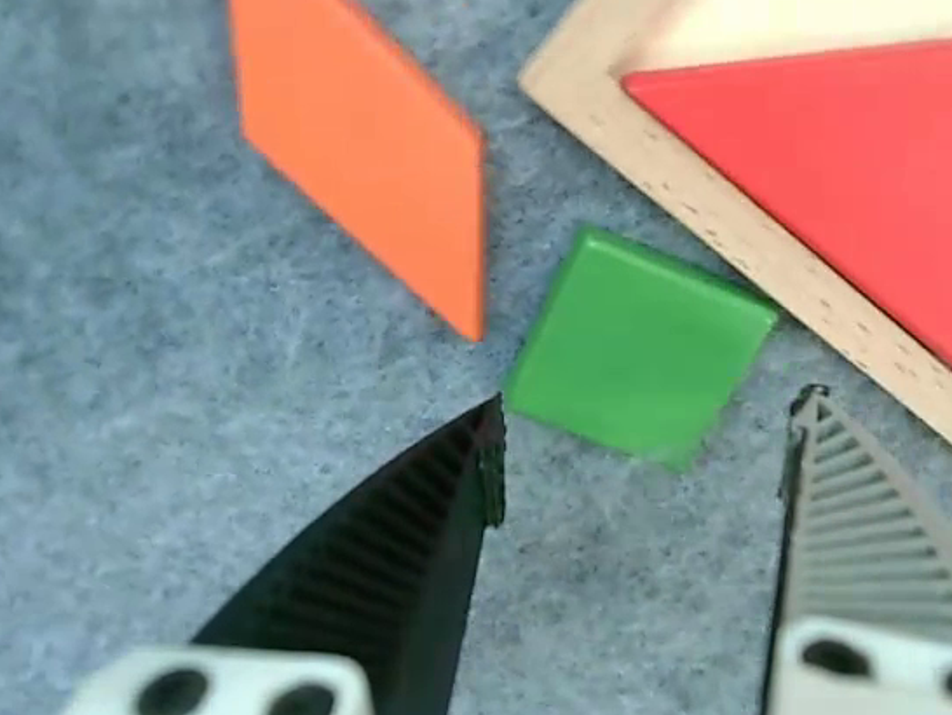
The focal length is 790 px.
To shift a zoomed-in viewing window from the green square over to the orange parallelogram, would the window move right or left?
Options: left | right
Answer: left
If the image were rotated 90 degrees clockwise, would the green square be above or below the orange parallelogram?
Options: above | below
Answer: below
